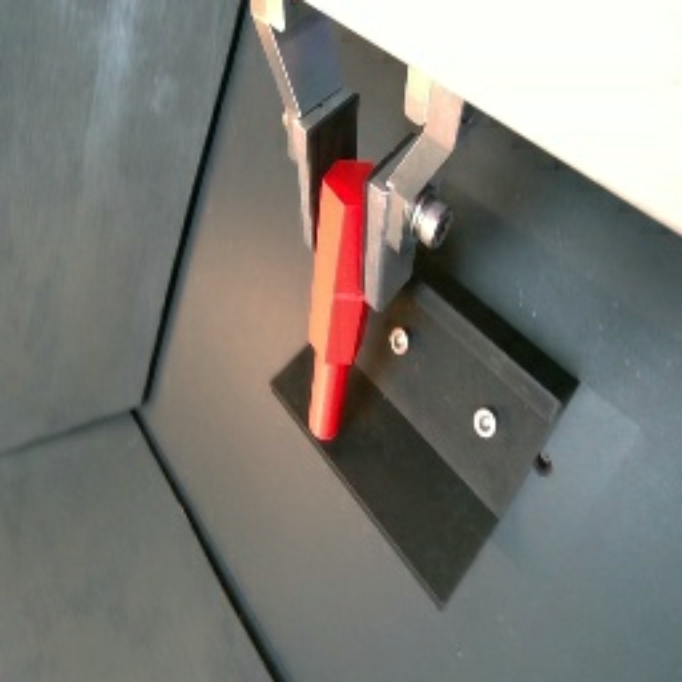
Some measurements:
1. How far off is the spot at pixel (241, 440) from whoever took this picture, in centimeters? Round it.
It's roughly 30 cm from the lens.
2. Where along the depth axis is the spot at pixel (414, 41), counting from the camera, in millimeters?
Roughly 72 mm.
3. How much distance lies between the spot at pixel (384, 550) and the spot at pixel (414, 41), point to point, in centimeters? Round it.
~20 cm
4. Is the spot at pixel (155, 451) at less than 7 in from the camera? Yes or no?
no
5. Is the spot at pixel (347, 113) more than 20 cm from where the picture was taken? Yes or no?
no
